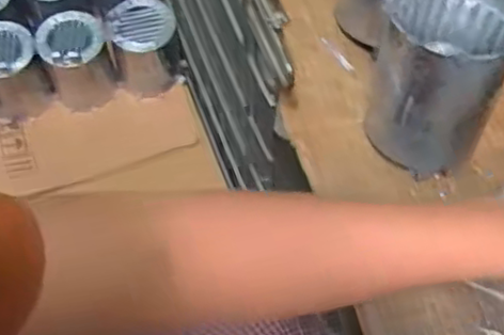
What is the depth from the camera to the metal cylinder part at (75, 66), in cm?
100.0
